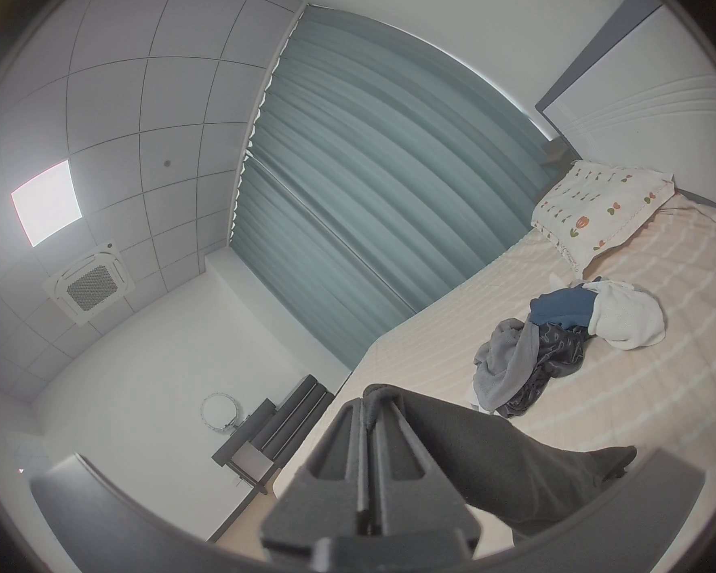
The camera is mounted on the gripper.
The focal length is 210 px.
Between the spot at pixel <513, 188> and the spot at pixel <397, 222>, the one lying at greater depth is the spot at pixel <397, 222>.
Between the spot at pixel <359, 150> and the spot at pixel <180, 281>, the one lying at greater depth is the spot at pixel <180, 281>.
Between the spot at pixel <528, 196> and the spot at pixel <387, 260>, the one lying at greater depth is the spot at pixel <387, 260>.
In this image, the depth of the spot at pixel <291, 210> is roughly 2.1m.
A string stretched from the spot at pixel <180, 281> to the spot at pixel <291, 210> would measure 2.2m.
